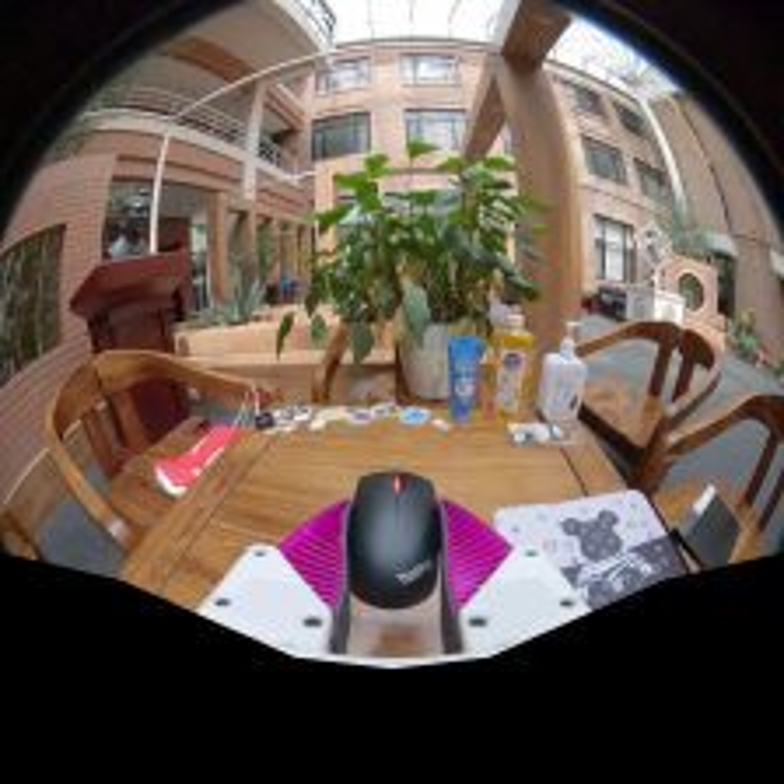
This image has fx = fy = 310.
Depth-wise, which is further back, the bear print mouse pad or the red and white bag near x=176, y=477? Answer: red and white bag
